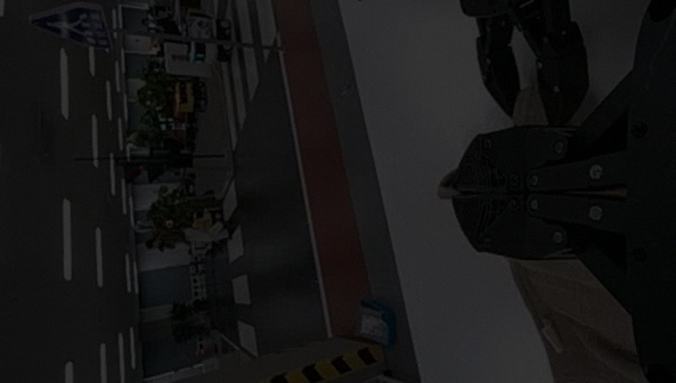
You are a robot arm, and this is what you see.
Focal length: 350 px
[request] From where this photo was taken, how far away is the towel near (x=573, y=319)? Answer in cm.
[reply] 35
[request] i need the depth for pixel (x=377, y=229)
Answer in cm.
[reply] 219
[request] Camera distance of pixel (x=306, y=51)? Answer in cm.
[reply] 300
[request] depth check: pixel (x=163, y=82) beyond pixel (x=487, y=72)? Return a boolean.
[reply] True
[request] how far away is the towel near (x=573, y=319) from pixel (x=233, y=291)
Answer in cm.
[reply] 847
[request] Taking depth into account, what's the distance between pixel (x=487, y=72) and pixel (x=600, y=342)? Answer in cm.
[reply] 30
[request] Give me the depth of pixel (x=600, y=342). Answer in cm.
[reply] 33
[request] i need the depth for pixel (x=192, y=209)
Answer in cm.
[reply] 854
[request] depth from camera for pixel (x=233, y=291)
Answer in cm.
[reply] 808
